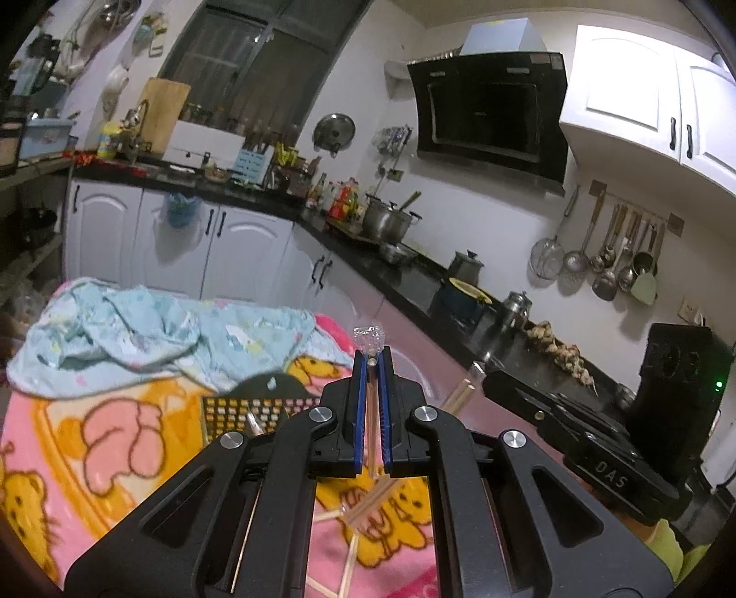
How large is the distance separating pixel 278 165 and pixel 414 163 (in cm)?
88.1

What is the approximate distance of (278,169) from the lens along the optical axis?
1.682 m

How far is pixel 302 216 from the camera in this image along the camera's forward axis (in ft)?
4.617

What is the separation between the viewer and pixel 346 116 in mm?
1733

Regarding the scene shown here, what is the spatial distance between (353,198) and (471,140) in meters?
0.827

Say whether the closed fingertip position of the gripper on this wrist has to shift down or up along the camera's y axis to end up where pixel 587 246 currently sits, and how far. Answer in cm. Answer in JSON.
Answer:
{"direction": "up", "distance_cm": 20.8}

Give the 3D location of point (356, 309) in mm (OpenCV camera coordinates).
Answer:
(-39, 56, 958)

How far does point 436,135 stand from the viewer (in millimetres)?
1324

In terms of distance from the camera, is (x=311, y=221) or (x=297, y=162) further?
(x=297, y=162)

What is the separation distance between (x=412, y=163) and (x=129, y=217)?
5.290ft

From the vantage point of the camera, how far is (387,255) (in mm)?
1053

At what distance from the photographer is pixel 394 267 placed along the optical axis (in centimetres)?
105.5

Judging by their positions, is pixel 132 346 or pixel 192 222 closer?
pixel 132 346

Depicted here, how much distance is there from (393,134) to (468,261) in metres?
1.191

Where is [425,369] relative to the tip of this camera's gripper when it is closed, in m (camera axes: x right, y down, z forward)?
(0.149, 0.163, 0.571)

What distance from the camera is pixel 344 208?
1.685 meters

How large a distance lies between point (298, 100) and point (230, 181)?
2.552 ft

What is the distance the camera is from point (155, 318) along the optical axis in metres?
0.427

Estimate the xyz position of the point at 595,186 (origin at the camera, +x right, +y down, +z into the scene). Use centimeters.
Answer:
(90.1, -42.2, 79.2)

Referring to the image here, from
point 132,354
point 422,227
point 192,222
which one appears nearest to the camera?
point 132,354

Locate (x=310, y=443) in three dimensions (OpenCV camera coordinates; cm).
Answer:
(-1.5, 3.9, 6.5)

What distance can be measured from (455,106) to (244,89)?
138.6cm

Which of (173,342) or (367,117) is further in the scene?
(367,117)

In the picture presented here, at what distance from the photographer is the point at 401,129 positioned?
170.5 centimetres

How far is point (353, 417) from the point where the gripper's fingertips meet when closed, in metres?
0.053

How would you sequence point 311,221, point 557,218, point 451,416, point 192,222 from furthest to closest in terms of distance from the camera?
point 311,221 → point 192,222 → point 557,218 → point 451,416

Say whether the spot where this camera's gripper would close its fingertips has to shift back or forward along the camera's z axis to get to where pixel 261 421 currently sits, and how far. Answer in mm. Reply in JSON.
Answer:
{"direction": "forward", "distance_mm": 197}
